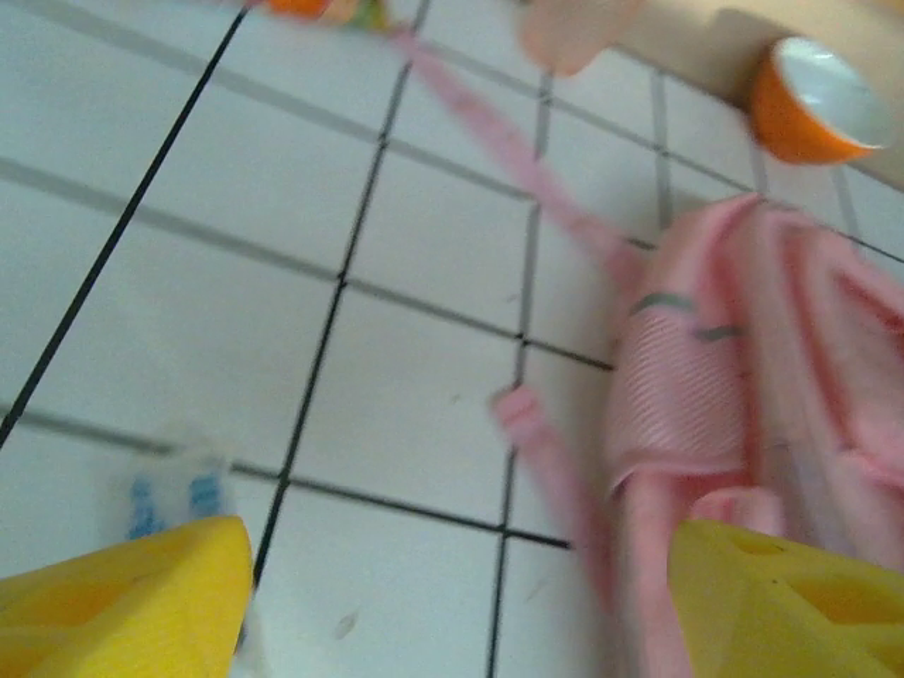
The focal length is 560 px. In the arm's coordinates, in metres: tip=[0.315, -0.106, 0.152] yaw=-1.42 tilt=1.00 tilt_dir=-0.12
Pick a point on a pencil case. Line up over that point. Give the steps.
Pencil case: pixel (175, 486)
Spot straight below the gripper: (309, 594)
Error right in the image ~ -0.055 m
Error up in the image ~ 0.037 m
Image right, in the arm's axes = (cos(yaw), sin(yaw)) = (cos(-1.42), sin(-1.42)) = (0.150, -0.989)
Image up, in the arm's axes = (-sin(yaw), cos(yaw)) = (0.989, 0.150)
Move = error right * image right + error up * image up = -0.055 * (0.150, -0.989) + 0.037 * (0.989, 0.150) = (0.028, 0.060) m
New position = tip + move = (0.315, -0.106) + (0.028, 0.060) = (0.343, -0.046) m
Length of the move = sqrt(0.028**2 + 0.060**2) = 0.066 m
Lined up before moving (within 0.02 m)? 0.066 >= 0.02, so no
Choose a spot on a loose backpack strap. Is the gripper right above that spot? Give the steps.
Loose backpack strap: pixel (558, 480)
Spot straight below the gripper: (309, 594)
Error right in the image ~ 0.113 m
Error up in the image ~ 0.054 m
Image right, in the arm's axes = (cos(yaw), sin(yaw)) = (cos(-1.42), sin(-1.42)) = (0.150, -0.989)
Image up, in the arm's axes = (-sin(yaw), cos(yaw)) = (0.989, 0.150)
Move = error right * image right + error up * image up = 0.113 * (0.150, -0.989) + 0.054 * (0.989, 0.150) = (0.070, -0.104) m
New position = tip + move = (0.315, -0.106) + (0.070, -0.104) = (0.385, -0.210) m
Length of the move = sqrt(0.070**2 + (-0.104)**2) = 0.125 m
Lined up (within 0.02 m)? 0.125 >= 0.02, so no
